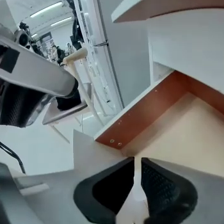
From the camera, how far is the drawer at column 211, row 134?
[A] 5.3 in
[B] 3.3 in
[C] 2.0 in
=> [A]
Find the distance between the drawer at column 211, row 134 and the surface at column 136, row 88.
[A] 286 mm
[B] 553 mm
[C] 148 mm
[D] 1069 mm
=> [B]
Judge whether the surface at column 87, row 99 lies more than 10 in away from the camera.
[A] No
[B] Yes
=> [B]
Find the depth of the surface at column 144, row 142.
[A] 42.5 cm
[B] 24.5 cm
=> [B]
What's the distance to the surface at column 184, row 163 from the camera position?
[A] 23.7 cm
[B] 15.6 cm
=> [B]
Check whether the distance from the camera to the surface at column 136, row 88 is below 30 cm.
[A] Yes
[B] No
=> [B]
